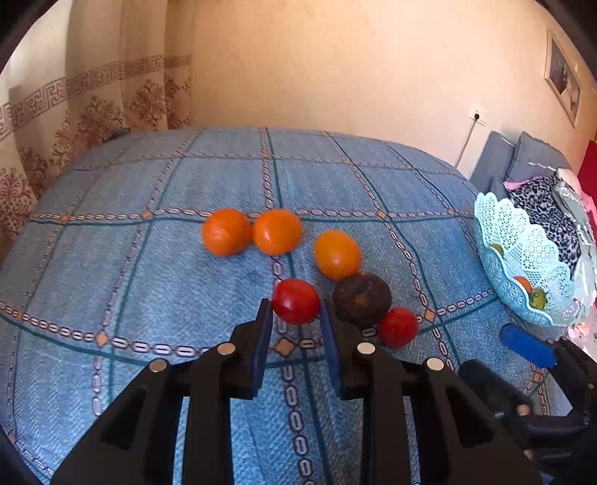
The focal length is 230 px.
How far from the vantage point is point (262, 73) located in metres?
0.749

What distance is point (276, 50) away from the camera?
67.7 cm

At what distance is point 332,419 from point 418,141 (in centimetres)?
129.9

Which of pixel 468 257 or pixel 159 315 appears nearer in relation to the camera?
pixel 159 315

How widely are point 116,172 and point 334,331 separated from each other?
1.079ft

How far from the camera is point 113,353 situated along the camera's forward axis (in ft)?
0.332

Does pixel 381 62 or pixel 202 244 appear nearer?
pixel 202 244

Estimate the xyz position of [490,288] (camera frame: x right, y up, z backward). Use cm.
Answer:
(22.3, -4.8, -18.9)

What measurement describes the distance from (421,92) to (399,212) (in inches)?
40.85

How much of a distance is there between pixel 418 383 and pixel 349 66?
108.9 centimetres

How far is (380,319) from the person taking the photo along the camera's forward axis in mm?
143

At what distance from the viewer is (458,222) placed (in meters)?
0.260

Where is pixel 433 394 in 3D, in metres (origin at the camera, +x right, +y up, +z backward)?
(0.042, -0.045, -0.050)

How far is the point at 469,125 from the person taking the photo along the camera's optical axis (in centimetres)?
91.5

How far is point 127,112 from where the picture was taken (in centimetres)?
41.7

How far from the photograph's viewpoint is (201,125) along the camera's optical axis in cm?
87.4

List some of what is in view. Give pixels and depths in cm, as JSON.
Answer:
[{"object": "dark brown fruit", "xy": [361, 299], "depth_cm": 14.4}, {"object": "checked blue tablecloth", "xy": [149, 261], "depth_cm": 15.6}, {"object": "red tomato", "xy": [296, 301], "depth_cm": 11.6}]

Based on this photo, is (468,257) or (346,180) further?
(346,180)
